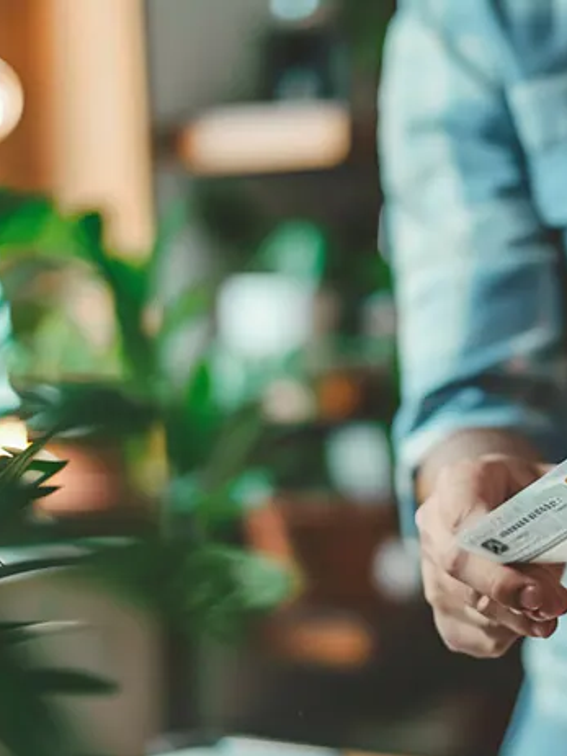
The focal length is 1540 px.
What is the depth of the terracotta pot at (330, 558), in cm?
231.4
